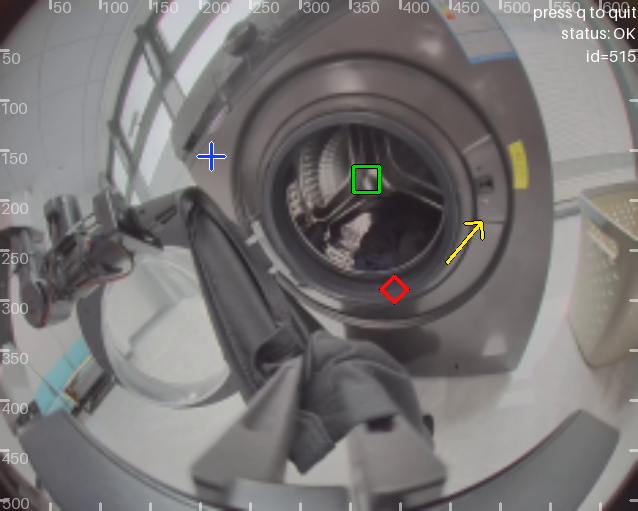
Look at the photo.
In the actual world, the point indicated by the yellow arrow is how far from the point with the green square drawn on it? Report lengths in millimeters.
Around 353 mm, point to point.
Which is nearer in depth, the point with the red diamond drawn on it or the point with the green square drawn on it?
I'd say the point with the red diamond drawn on it.
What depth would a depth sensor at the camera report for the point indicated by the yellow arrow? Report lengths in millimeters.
Close to 197 mm.
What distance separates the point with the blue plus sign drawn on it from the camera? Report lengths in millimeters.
Roughly 313 mm.
